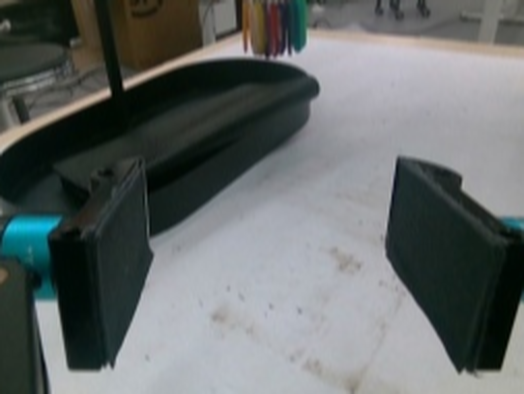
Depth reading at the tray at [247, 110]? Estimated at 12.6 inches.
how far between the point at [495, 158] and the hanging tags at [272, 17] Around 7.9 inches.
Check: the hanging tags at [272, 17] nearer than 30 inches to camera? yes
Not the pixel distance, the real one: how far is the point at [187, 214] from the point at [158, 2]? 97.9 inches
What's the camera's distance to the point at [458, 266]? Its depth is about 3.3 inches.
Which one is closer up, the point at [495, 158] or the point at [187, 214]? The point at [187, 214] sits closer.
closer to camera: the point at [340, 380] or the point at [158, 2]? The point at [340, 380], it seems.
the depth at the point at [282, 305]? Around 8.9 inches.
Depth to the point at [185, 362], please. Looks like 7.9 inches.
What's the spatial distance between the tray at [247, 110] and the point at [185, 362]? Around 7.2 inches, point to point.
